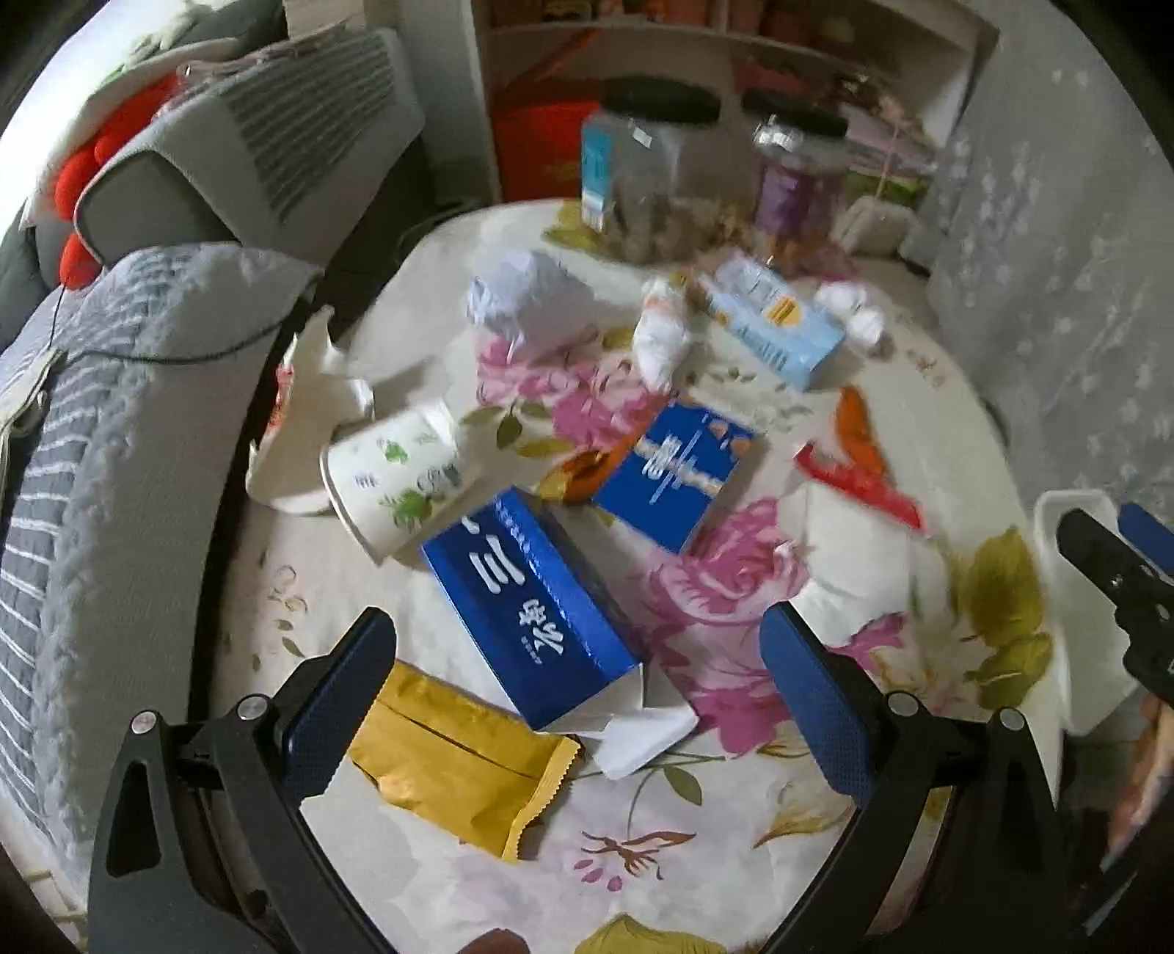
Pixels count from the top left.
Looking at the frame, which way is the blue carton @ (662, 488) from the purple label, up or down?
Down

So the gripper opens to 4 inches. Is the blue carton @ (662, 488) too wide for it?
Nope

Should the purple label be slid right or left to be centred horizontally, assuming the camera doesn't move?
Left

